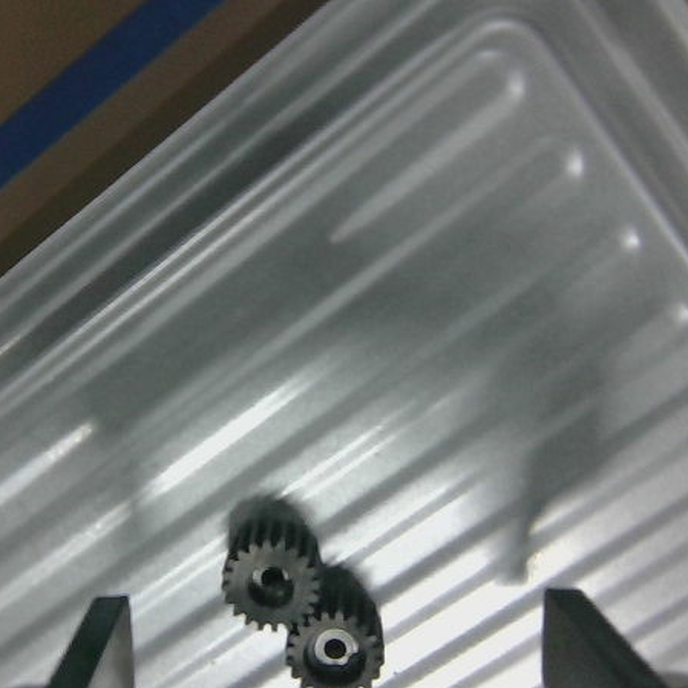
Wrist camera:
Which vertical direction in the image should the gripper move in to line up with the ribbed metal tray near (428,290)? Answer: Up.
Along the horizontal axis, is the ribbed metal tray near (428,290) right of the end effector? True or false? Answer: True.
Could you work out how the ribbed metal tray near (428,290) must move to reach the small black bearing gear near (336,655), in terms of the camera's left/right, up/down and forward/back? [m] Answer: Left by 0.019m / down by 0.079m / forward by 0.005m.
